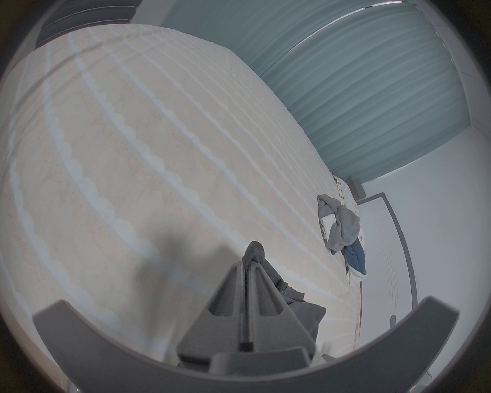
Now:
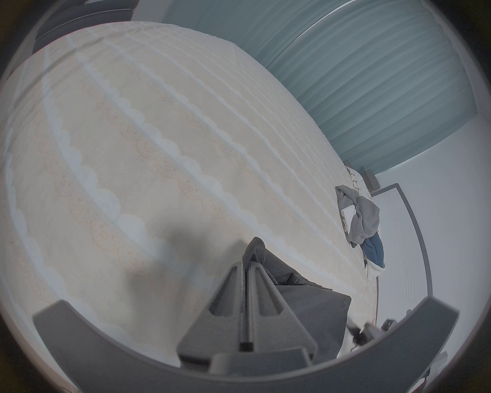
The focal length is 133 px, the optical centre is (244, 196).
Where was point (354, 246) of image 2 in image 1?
[333, 252]
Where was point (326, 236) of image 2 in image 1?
[302, 242]
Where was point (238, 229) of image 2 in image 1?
[211, 234]
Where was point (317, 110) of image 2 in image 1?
[308, 119]
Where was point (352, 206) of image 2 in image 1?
[332, 215]
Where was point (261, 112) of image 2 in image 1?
[245, 125]
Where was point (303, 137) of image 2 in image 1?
[288, 148]
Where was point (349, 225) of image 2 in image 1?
[328, 232]
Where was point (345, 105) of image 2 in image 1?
[335, 116]
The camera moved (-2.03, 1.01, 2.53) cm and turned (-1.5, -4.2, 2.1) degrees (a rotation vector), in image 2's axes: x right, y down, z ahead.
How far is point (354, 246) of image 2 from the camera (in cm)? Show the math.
In image 1: (333, 252)
Lens distortion: too large to triangulate
Depth by eye: about 38.2 cm
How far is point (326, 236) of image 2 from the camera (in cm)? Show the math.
In image 1: (302, 242)
Lens distortion: too large to triangulate
Depth by eye: about 26.6 cm
